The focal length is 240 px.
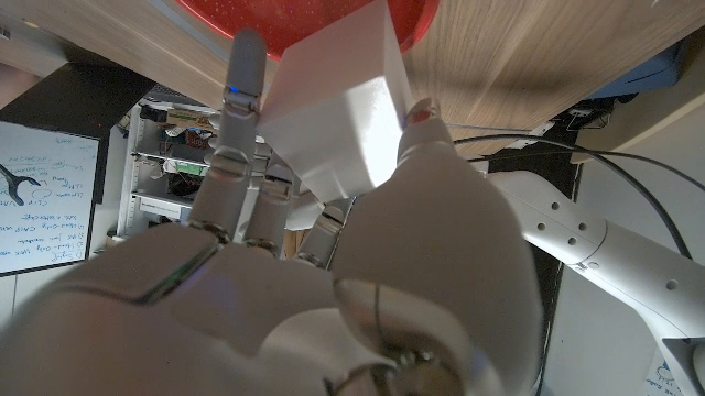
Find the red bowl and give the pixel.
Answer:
(320, 20)

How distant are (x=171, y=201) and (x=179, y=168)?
23.5 cm

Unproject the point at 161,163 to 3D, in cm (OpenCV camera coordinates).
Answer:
(-140.9, -28.4, 184.9)

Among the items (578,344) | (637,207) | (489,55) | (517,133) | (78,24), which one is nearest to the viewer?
(489,55)

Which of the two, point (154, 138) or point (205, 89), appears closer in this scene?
point (205, 89)

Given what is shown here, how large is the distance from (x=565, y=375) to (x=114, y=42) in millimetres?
2220

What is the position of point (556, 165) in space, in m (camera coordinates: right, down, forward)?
(1.336, -0.227, 1.561)

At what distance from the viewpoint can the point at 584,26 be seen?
189 millimetres

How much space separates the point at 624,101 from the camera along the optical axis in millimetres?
1157

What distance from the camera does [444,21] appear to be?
0.683 ft

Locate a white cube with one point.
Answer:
[335,116]

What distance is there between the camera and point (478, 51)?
0.239m

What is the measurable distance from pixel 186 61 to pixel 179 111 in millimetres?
1578

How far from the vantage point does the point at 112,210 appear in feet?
5.919

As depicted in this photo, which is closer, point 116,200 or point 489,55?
point 489,55

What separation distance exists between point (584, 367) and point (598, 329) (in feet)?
0.705

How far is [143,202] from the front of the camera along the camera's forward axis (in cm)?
186.0

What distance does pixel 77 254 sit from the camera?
5.064 feet

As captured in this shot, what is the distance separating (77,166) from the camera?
4.874ft
